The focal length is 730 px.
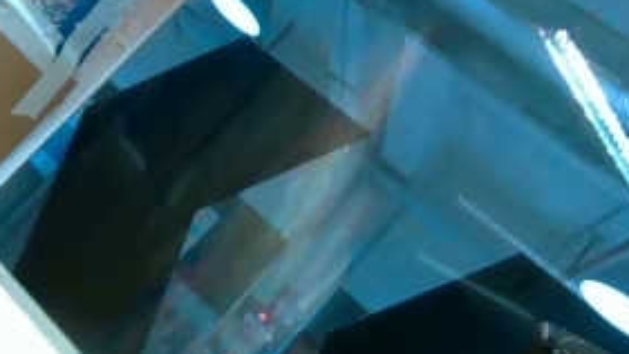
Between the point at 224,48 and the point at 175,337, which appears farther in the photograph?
the point at 224,48

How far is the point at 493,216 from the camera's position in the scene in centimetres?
94.3

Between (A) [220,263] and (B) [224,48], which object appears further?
(B) [224,48]

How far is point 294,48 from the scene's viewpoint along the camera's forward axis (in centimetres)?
99.9

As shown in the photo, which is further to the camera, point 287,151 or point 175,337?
point 287,151

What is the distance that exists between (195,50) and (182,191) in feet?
0.680

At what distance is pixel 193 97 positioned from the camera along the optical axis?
96.5 centimetres

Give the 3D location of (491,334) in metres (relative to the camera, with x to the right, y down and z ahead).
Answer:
(0.190, 0.174, 0.891)

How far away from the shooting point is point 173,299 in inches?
34.35

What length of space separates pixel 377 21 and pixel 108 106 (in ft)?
1.272

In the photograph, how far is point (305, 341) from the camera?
34.06 inches

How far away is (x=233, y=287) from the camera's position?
88.1 centimetres

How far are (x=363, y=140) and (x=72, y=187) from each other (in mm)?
380

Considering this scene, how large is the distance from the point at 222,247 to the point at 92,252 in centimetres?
16.3

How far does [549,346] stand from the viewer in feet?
0.322

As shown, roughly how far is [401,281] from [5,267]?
18.95 inches

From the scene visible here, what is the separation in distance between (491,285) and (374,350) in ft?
0.516

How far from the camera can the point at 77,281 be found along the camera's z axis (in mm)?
874

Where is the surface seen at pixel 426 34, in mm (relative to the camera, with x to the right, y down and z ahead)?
(146, -194, 1024)

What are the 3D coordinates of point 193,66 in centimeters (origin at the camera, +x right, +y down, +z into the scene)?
(-16.6, -15.2, 98.3)

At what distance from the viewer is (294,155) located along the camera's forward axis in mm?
944
